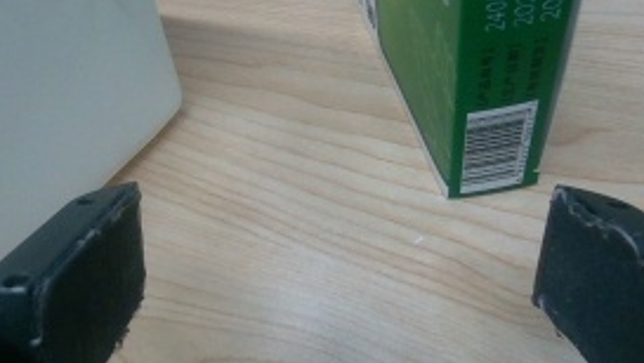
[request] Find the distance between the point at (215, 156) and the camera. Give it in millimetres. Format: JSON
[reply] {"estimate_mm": 189}
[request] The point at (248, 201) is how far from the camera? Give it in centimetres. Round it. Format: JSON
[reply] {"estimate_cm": 17}
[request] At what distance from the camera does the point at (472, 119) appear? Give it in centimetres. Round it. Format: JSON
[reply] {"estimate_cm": 14}
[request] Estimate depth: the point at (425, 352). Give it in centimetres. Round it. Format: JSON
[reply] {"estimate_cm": 13}
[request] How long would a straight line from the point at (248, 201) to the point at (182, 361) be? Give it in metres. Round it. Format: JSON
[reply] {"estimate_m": 0.06}
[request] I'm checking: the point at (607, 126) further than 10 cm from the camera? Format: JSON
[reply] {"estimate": true}
